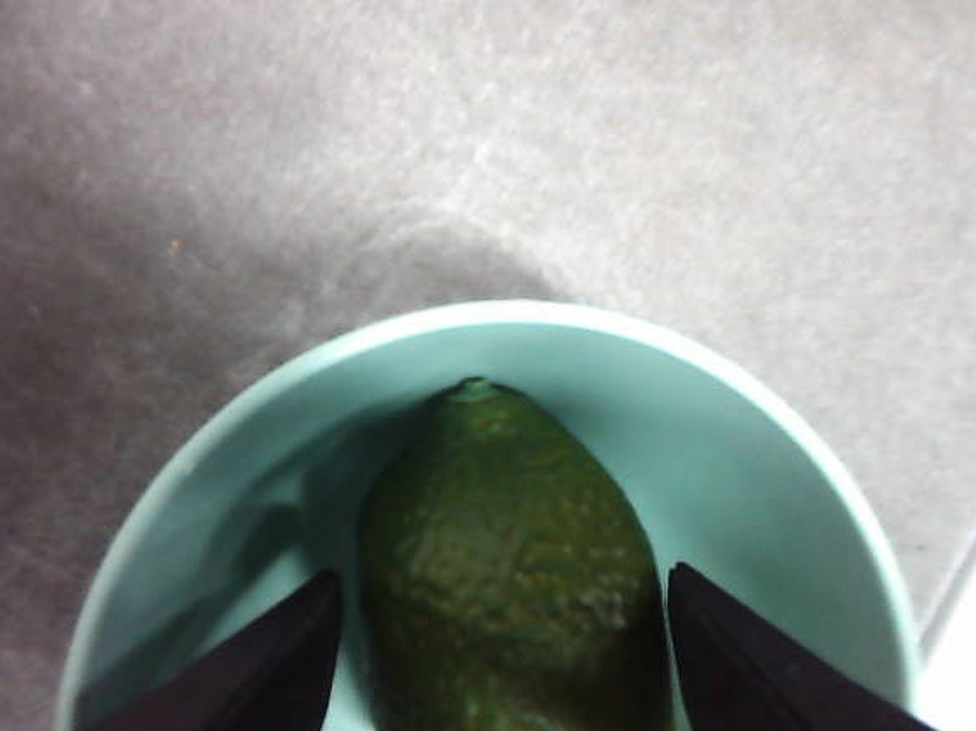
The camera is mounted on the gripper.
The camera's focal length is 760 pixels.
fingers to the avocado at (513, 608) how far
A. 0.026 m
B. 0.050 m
A
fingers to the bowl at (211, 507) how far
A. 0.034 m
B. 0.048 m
B
